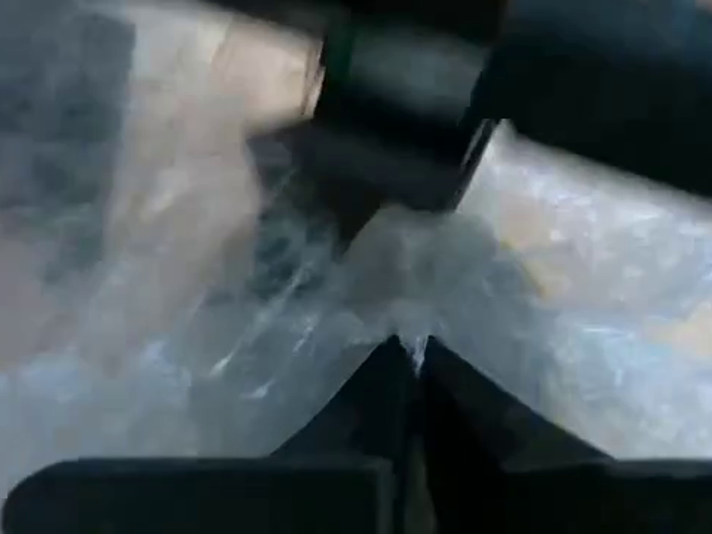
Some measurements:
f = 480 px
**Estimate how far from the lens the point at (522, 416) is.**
The depth is 0.065 m.

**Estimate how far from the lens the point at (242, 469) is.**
The depth is 0.034 m.

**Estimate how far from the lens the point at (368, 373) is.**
The depth is 0.081 m.

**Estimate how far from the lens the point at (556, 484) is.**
The depth is 0.040 m.

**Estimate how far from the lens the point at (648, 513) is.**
The depth is 0.034 m.

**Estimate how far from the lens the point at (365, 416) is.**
The depth is 0.066 m.

